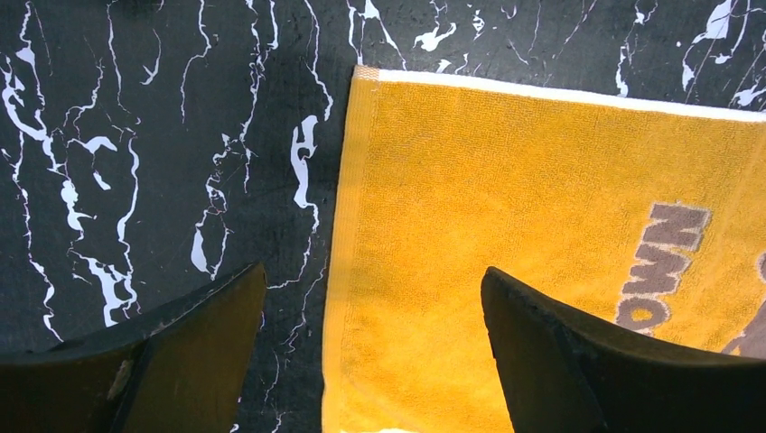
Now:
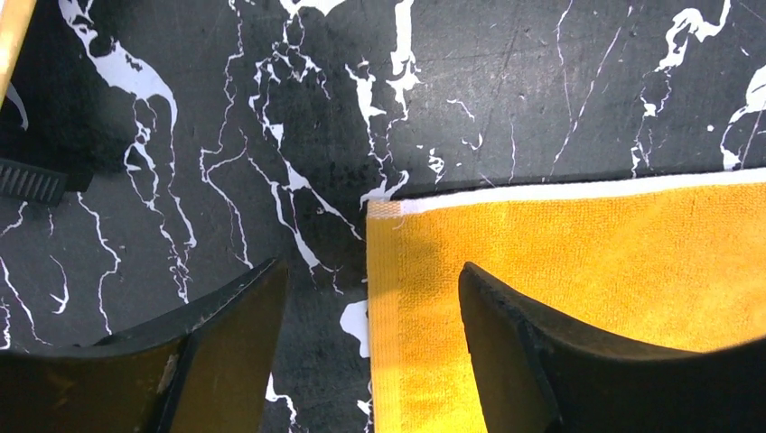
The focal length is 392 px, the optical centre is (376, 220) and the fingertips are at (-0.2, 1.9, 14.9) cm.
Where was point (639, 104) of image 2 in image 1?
[633, 11]
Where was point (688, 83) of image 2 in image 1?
[670, 3]
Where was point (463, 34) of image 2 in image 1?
out of view
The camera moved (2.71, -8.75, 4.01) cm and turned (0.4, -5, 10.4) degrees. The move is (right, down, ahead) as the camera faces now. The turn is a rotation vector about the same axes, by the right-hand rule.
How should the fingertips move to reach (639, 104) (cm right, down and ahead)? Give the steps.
Same point in image 1: (633, 11)
Lens distortion: small
Without the rotation = (633, 11) rotated by (-0.4, 5, -10.4) degrees = (638, -46)
Shift in y = -46 - 104 = -150 px
Pixels from centre = -46 - 220 = -266 px
Depth = (focal length × move down - pixels from centre × move ahead) / shift = (392 × (-8.75) - (-266) × 4.01) / (-150) = (-3430 - (-1066.66)) / (-150) = -2363.34 / (-150) = 15.8 cm
Right of the camera ≈ 10.8 cm
Down from the camera ≈ -4.7 cm
From the fingertips = (right, down, depth) - fingertips = (10.8, -4.7, 15.8) - (-0.2, 1.9, 14.9) = (11.0, -6.6, 0.9) cm
Between the fingers? no
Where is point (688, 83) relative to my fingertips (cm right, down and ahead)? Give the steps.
Same point in image 1: (670, 3)
Lens distortion: small
Without the rotation = (670, 3) rotated by (-0.4, 5, -10.4) degrees = (677, -64)
Shift in y = -64 - 83 = -147 px
Pixels from centre = -64 - 220 = -284 px
Depth = (focal length × move down - pixels from centre × move ahead) / shift = (392 × (-8.75) - (-284) × 4.01) / (-147) = (-3430 - (-1138.84)) / (-147) = -2291.16 / (-147) = 15.6 cm
Right of the camera ≈ 12.7 cm
Down from the camera ≈ -5.5 cm
From the fingertips = (right, down, depth) - fingertips = (12.7, -5.5, 15.6) - (-0.2, 1.9, 14.9) = (12.9, -7.4, 0.7) cm
Between the fingers? no
